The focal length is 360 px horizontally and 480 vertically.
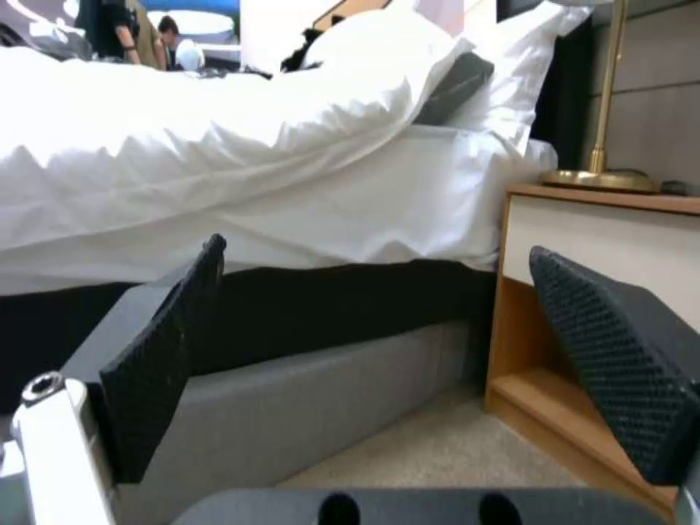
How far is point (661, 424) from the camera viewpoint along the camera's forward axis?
7.3cm

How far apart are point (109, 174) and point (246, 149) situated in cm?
16.8

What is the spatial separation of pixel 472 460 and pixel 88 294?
0.708 meters

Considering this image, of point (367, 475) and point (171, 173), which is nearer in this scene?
point (171, 173)

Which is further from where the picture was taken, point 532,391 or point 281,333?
point 532,391

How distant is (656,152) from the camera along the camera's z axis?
0.833 metres

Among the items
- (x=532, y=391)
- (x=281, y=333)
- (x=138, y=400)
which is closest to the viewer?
(x=138, y=400)

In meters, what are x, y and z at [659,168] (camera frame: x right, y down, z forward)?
(0.732, -0.170, 0.830)

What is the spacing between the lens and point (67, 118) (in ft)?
1.359

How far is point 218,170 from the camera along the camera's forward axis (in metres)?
0.491

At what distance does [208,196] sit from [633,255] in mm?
709

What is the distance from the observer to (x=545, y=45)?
91.8cm

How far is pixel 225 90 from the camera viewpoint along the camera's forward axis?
0.498 meters

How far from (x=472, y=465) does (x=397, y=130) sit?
518 mm

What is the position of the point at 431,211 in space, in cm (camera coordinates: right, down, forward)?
(16.8, -8.1, 74.2)

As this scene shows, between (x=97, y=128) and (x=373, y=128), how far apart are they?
40.6 cm

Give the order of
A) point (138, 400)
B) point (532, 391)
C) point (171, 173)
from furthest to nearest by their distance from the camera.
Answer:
1. point (532, 391)
2. point (171, 173)
3. point (138, 400)

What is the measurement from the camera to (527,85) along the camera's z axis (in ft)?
3.008

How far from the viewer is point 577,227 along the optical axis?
27.35 inches

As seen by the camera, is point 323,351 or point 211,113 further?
point 323,351

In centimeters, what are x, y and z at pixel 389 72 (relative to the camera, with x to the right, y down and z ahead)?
(7.2, -26.4, 65.3)

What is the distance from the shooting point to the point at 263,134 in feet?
1.671

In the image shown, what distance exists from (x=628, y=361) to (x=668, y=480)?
19 mm
